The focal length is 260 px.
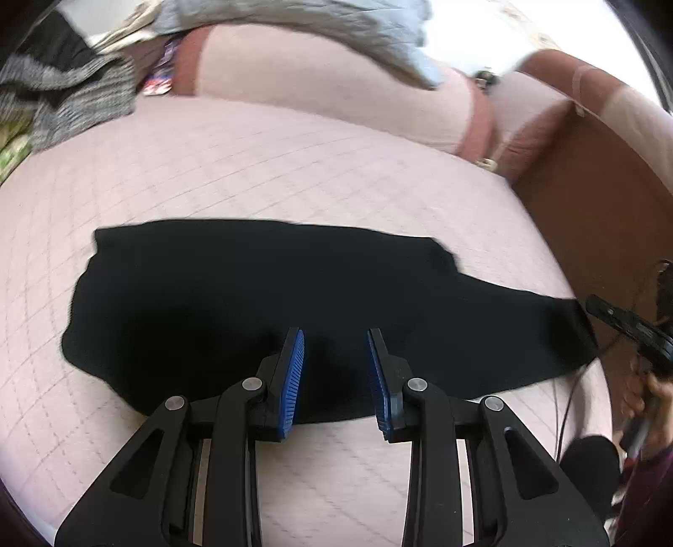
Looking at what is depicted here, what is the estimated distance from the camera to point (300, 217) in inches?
9.89

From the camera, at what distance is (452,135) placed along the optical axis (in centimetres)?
50.2

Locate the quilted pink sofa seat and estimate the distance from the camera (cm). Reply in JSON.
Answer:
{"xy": [261, 168], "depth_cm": 28.1}

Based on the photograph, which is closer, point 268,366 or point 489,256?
point 268,366

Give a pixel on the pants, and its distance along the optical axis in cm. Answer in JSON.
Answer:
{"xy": [261, 303], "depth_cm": 15.1}

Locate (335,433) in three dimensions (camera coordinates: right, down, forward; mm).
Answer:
(1, 100, 143)

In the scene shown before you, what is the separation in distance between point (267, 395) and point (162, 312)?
0.093 meters

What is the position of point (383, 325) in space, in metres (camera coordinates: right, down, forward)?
(0.035, 0.034, 0.175)

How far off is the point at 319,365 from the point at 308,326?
0.080ft

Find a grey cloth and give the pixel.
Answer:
(336, 30)

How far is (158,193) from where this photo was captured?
0.215 metres

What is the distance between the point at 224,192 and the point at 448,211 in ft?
0.963

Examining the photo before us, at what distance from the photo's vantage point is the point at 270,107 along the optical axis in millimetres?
420

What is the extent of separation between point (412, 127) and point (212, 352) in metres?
0.579

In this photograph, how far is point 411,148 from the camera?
45.2cm

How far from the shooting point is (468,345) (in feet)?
0.630

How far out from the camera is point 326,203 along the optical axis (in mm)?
274

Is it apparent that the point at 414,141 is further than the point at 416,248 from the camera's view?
Yes

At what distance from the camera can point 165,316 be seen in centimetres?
12.4
